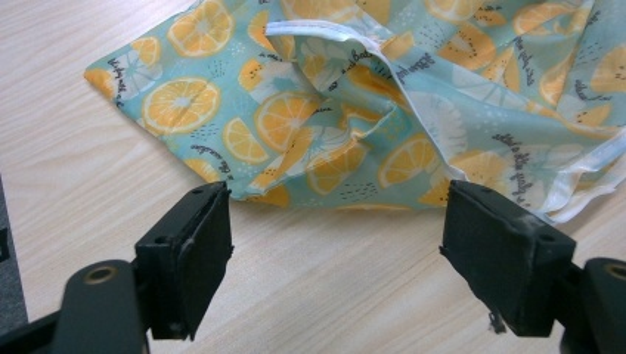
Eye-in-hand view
Prompt: distance from camera to the bag near (355,111)? Tell me briefly.
Response: Looks like 156 millimeters.

Prompt: Estimate the distance between the camera and the spot at (118,98). Tell me briefly.
Response: About 226 millimeters from the camera.

Prompt: How far is the spot at (62,90) from me, looking through this camera? Tell me briefly.
Response: The depth is 237 millimeters.

Prompt: Which of these two is further from the camera: the spot at (130,123), the spot at (346,319)? Tell me briefly.
Response: The more distant is the spot at (130,123).

Prompt: For the spot at (293,46) and the spot at (174,306), which is farther from the camera? Tell me briefly.
Response: Farther: the spot at (293,46)

